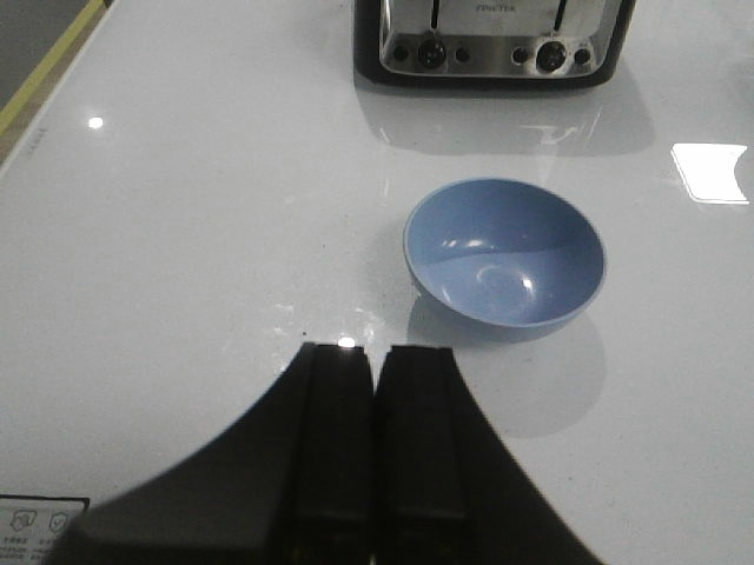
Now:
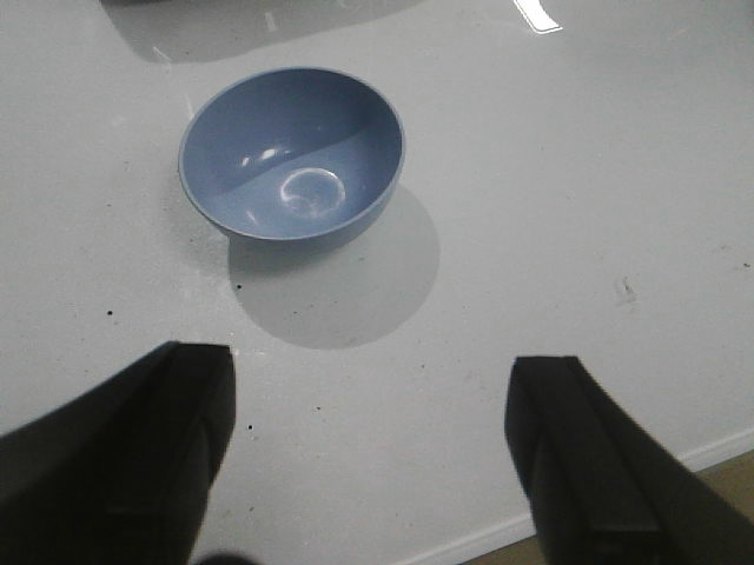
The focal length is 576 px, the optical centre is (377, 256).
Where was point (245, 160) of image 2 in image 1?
[452, 243]
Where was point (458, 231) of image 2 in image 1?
[628, 365]
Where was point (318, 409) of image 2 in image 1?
hidden
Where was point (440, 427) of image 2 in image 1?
hidden
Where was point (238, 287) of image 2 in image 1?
hidden
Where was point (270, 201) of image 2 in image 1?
[463, 283]
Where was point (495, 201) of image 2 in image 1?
[669, 350]
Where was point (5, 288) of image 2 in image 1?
[228, 286]
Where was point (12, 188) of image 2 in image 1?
[252, 209]
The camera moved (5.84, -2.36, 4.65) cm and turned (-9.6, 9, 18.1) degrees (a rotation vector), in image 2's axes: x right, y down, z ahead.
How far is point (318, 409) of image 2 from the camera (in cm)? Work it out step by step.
In image 1: hidden, so can't triangulate
Depth ≈ 32.2 cm
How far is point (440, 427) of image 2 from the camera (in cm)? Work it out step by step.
In image 1: hidden, so can't triangulate
Depth ≈ 31.3 cm
